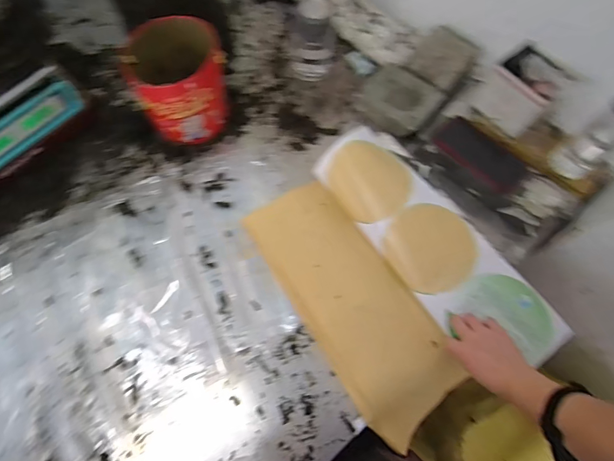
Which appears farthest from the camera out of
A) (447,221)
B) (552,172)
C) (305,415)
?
(552,172)

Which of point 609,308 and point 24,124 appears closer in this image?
point 24,124

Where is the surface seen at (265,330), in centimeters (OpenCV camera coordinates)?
(-7.6, 17.6, 68.8)

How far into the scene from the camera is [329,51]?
0.843 meters

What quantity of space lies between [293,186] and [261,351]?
1.051 ft

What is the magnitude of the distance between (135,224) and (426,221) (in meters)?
0.547

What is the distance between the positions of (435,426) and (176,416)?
637 mm

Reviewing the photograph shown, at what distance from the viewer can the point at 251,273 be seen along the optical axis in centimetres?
71.6

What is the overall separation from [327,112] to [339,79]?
0.268ft

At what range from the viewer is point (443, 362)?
2.274 feet

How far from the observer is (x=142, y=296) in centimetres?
68.4

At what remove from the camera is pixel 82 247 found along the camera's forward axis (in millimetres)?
710

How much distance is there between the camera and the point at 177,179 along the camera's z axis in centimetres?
77.9

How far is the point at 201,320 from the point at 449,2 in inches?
30.65

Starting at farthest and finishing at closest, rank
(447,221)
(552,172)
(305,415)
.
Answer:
(552,172), (447,221), (305,415)

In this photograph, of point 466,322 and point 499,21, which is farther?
point 499,21

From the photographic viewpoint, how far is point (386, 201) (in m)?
0.745

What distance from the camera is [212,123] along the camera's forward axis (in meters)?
0.780

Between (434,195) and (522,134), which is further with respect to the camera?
(522,134)

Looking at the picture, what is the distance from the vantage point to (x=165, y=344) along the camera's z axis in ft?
2.181

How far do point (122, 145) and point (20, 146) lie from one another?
18.6 centimetres

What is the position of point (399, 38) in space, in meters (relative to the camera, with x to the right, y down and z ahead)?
(0.206, -0.437, 0.909)

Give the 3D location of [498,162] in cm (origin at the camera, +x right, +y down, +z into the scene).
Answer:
(35.9, -13.0, 78.7)
